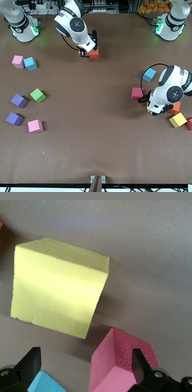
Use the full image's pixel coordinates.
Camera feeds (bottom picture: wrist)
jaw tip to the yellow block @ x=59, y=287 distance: 9.0 centimeters
